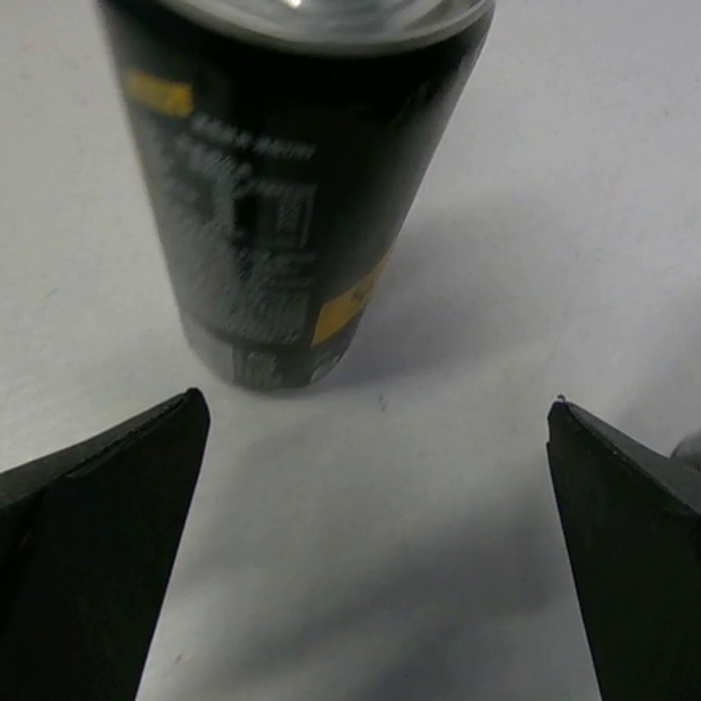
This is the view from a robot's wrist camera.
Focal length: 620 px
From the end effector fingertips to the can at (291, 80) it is 8.9 centimetres.
